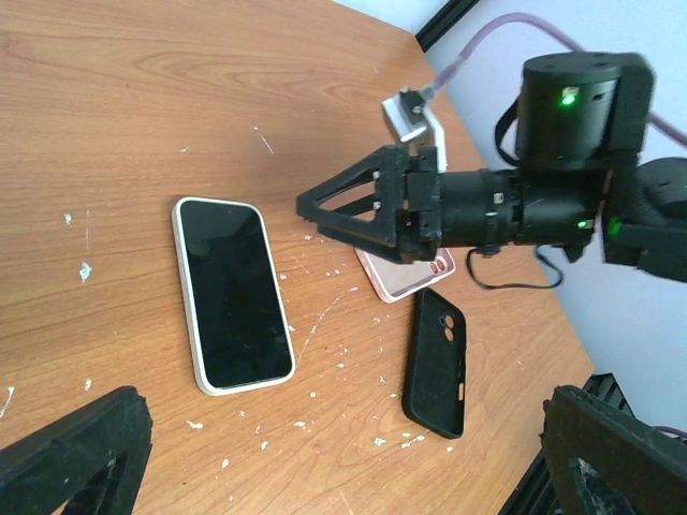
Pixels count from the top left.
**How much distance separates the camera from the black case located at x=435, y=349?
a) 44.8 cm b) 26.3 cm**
a

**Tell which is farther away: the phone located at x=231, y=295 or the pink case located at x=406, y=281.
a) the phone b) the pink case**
b

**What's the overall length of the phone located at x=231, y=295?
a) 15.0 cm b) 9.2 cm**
a

